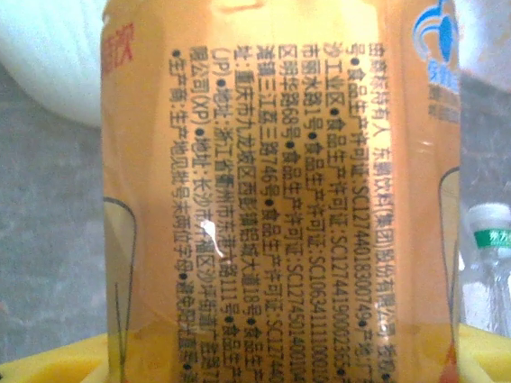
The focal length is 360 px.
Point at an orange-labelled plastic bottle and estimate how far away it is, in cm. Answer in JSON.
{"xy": [284, 210], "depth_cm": 6.4}
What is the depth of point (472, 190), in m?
0.414
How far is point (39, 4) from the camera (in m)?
0.192
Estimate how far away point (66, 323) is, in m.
0.267
